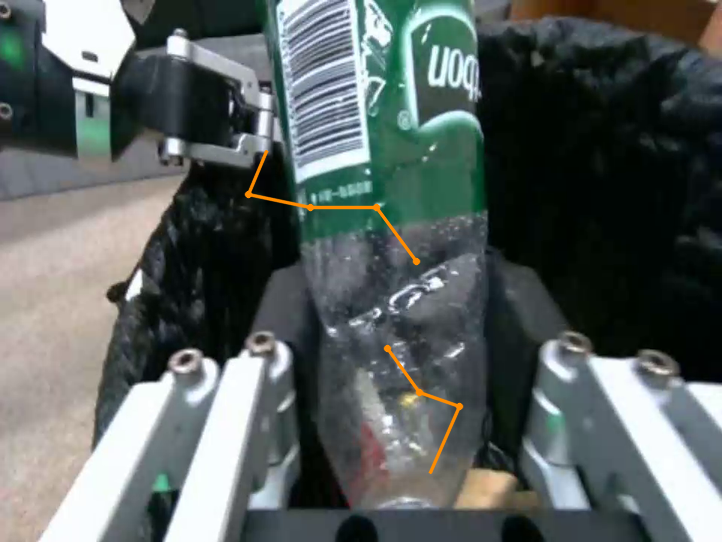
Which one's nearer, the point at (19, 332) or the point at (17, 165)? the point at (19, 332)
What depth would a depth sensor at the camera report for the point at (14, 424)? 16.9 inches
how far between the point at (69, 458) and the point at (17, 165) 18.0 inches
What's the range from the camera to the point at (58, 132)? 6.5 inches
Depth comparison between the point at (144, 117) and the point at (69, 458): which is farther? the point at (69, 458)
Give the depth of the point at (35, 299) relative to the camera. 21.1 inches
